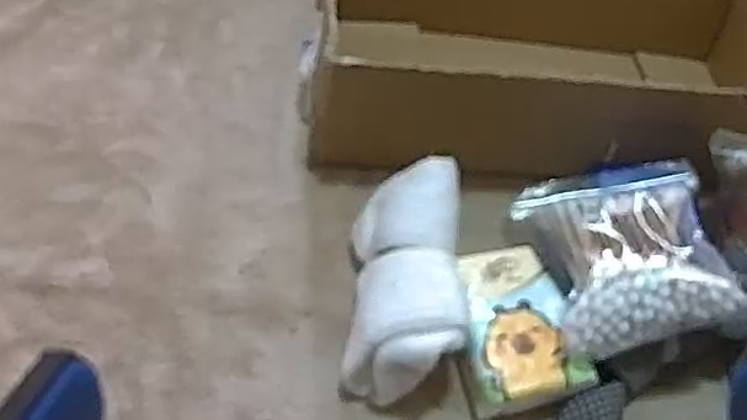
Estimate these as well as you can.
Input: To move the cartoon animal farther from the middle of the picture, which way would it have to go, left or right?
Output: Right
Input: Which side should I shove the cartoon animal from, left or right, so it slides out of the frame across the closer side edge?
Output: Left
